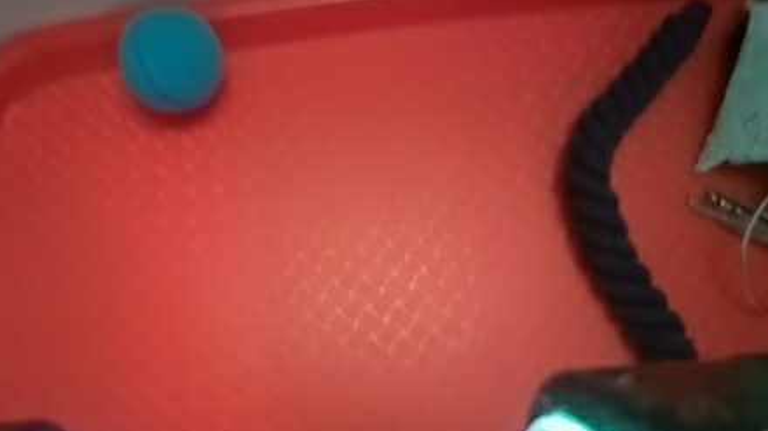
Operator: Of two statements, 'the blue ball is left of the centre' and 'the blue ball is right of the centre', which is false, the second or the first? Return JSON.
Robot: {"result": "the second"}
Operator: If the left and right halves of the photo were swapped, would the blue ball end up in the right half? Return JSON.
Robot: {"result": "yes"}
